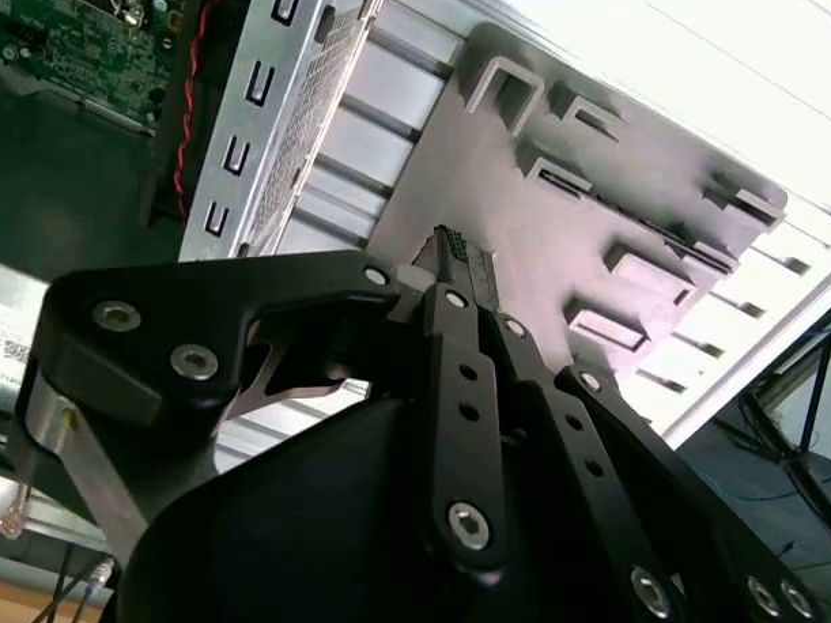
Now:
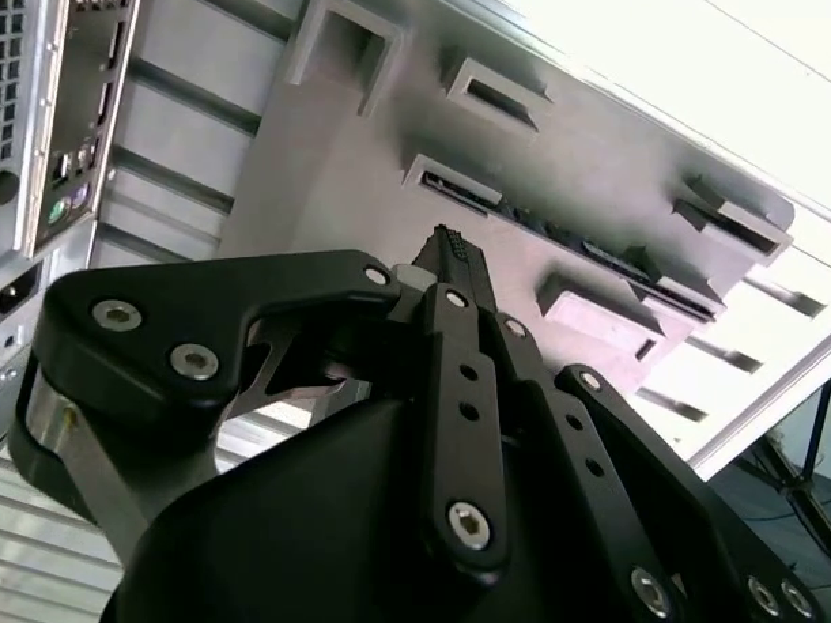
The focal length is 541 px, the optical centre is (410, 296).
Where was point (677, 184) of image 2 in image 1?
[706, 178]
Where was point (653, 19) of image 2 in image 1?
[694, 69]
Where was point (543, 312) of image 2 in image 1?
[610, 269]
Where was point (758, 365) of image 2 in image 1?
[762, 312]
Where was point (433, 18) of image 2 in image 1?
[548, 67]
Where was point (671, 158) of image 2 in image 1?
[703, 161]
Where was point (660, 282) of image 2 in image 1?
[695, 245]
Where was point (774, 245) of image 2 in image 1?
[773, 219]
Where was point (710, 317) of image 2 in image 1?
[729, 270]
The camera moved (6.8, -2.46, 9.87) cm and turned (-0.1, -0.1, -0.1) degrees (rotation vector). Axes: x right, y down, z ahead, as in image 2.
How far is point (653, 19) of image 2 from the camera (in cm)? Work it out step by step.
In image 1: (694, 69)
Lens distortion: small
Without the rotation = (694, 69) rotated by (0.1, 0.1, 0.1) degrees = (696, 68)
Shift in y = 68 - 19 = 49 px
Pixels from centre = 68 - 296 = -228 px
Depth = (focal length * move down - pixels from centre * move ahead) / shift = (541 * (-2.46) - (-228) * 9.87) / 49 = (-1330.86 - (-2250.36)) / 49 = 919.5 / 49 = 18.8 cm
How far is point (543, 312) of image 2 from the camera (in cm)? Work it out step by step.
In image 1: (610, 269)
Lens distortion: small
Without the rotation = (610, 269) rotated by (0.1, 0.1, 0.1) degrees = (611, 268)
Shift in x = 611 - 543 = 68 px
Pixels from centre = 611 - 410 = 201 px
Depth = (focal length * move right - pixels from centre * move ahead) / shift = (541 * 6.8 - 201 * 9.87) / 68 = (3678.8 - 1983.87) / 68 = 1694.93 / 68 = 24.9 cm
